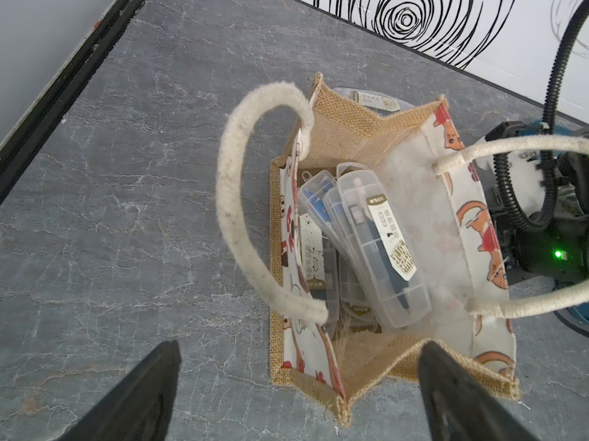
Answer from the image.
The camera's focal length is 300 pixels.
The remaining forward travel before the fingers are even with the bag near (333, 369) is 0.04 metres.
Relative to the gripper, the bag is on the right.
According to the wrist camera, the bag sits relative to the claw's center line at 0.07 metres down.
